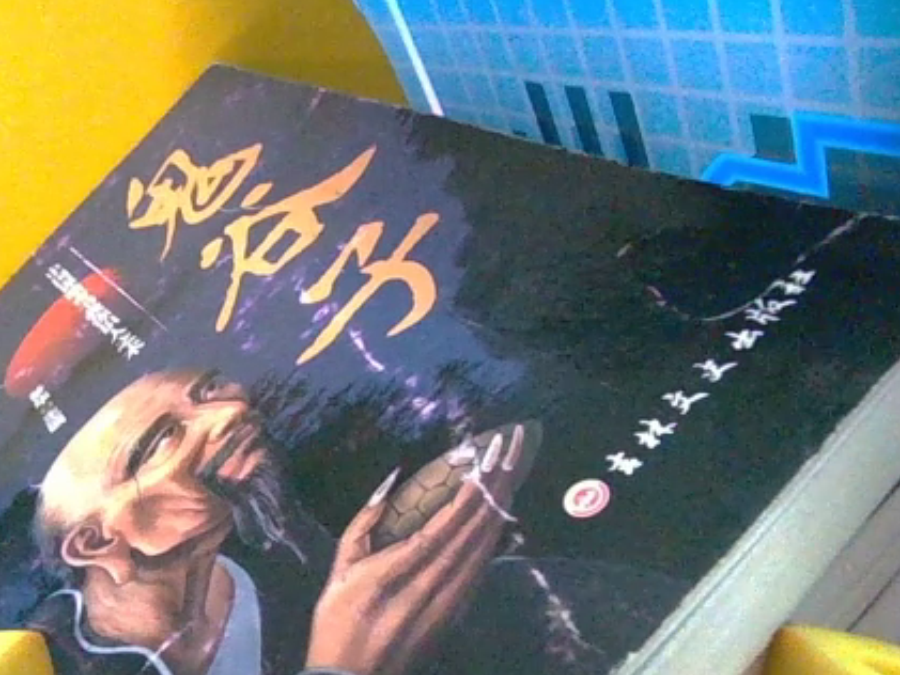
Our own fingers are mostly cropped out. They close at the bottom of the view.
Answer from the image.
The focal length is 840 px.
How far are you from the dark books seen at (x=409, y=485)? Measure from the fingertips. It measures 1.2 in.
